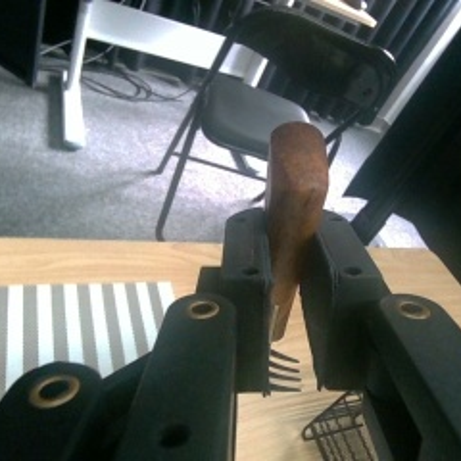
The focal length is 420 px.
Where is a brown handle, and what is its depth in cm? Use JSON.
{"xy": [296, 206], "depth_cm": 8.6}
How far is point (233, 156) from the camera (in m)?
1.844
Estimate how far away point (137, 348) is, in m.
0.372
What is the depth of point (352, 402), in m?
0.417
